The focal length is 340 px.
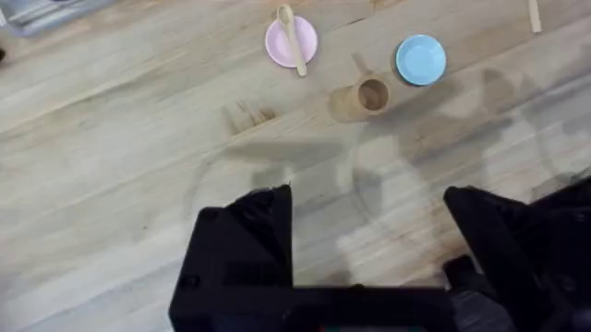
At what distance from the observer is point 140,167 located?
1.650 feet

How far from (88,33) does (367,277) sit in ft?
1.842

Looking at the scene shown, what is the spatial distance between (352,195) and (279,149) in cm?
13.4

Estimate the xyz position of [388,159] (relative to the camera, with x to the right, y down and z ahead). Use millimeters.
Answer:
(150, -16, 529)

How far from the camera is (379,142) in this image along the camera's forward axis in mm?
528

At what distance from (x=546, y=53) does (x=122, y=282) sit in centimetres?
75.7

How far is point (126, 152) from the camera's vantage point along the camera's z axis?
50.2 cm

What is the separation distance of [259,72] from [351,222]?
0.272 m

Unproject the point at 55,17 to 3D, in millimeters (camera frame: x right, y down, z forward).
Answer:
(-338, -217, 479)

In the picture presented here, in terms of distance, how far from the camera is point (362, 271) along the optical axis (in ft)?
1.721

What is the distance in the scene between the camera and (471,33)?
53.8cm

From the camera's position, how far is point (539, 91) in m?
0.545

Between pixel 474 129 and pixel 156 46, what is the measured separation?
1.675ft

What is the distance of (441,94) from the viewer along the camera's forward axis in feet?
1.754

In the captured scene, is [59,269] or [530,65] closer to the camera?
[59,269]

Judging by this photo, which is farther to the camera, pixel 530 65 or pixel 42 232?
pixel 530 65

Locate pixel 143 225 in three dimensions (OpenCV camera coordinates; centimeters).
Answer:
(-22.3, 8.4, 50.2)

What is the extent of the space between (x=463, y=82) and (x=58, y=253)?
0.671 m

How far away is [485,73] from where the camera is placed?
1.769 feet

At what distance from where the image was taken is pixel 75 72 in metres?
0.498
